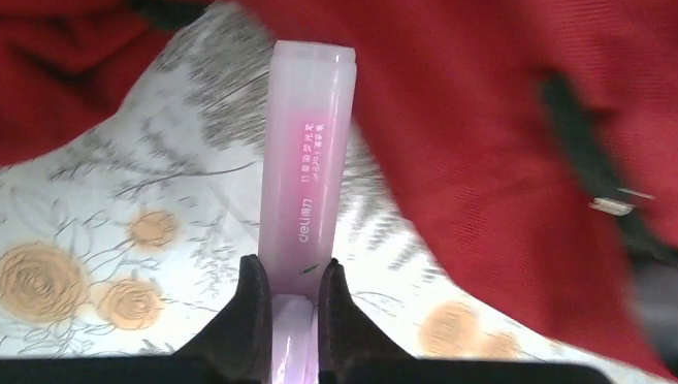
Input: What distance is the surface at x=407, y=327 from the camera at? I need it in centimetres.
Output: 24.9
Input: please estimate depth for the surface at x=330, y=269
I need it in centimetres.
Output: 12.4
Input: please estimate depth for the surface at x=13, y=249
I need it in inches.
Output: 7.1
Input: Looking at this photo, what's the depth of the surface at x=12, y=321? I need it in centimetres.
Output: 18.7
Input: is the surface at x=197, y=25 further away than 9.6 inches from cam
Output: no
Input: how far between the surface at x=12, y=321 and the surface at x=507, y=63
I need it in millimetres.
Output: 225
